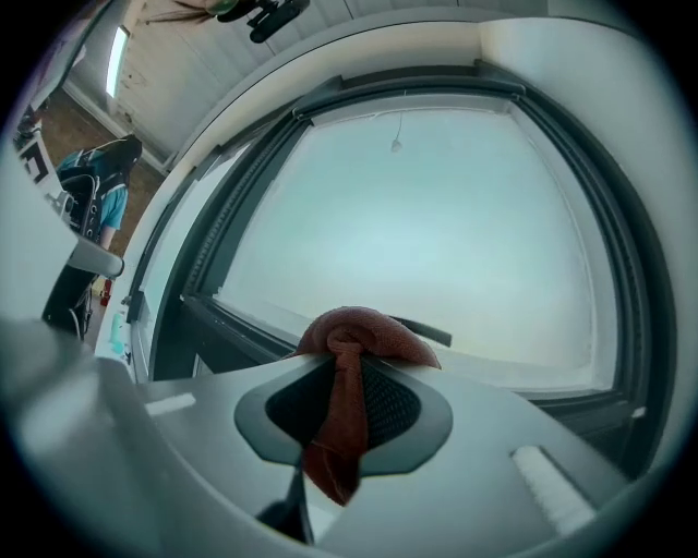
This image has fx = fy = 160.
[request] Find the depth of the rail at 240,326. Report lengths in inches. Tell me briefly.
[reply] From where the picture was taken, the rail at 240,326 is about 8.7 in away.
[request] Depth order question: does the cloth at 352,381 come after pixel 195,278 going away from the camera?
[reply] No
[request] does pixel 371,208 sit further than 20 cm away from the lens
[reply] Yes
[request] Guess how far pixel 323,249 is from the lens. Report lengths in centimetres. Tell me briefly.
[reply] In camera coordinates, pixel 323,249 has a depth of 29.7 cm.
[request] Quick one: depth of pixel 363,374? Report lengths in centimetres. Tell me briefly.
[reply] Relative to the camera, pixel 363,374 sits at a depth of 8.8 cm.
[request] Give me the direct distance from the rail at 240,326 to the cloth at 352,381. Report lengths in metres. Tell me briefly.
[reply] The 3D distance between the rail at 240,326 and the cloth at 352,381 comes to 0.215 m.
